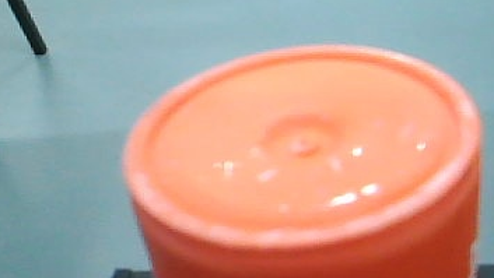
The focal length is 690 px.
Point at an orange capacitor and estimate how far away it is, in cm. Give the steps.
Location: (302, 179)
Endpoints: (153, 264), (473, 264)
Span in the image = 473 - 153 = 320 px
Actual span ≈ 3.8 cm
Depth = focal length * actual span / span in the image = 690 * 3.8 / 320 = 8.2 cm
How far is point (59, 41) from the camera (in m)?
2.447
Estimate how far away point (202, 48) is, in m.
2.348
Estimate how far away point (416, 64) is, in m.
0.095
